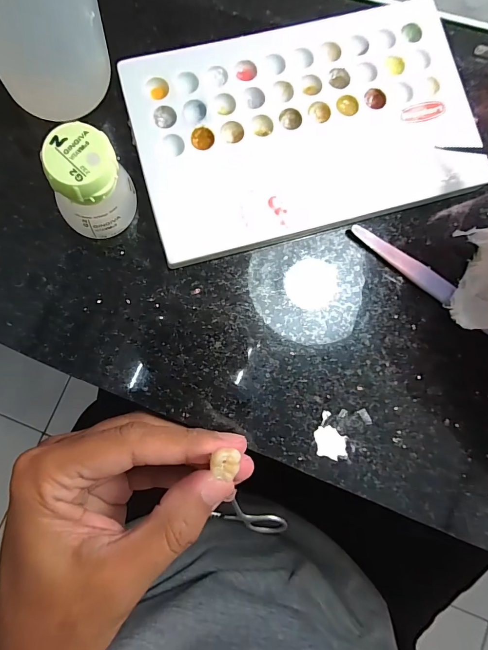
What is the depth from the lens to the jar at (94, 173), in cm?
14.2
